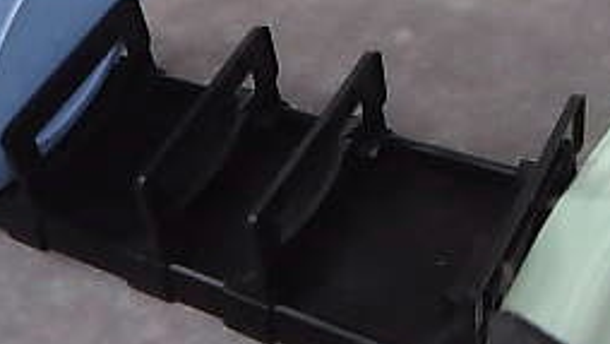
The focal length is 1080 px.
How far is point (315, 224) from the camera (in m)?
0.481
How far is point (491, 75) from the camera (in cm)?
54.0
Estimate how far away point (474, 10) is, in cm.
57.6
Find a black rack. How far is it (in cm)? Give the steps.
Pixel: (342, 239)
Opposite edges: (57, 68), (519, 260)
Size in pixels = sqrt((519 - 57)^2 + (260 - 68)^2) = 500 px
True size: about 22.2 cm
Depth = focal length * true size / size in pixels = 1080 * 22.2 / 500 = 48.0 cm
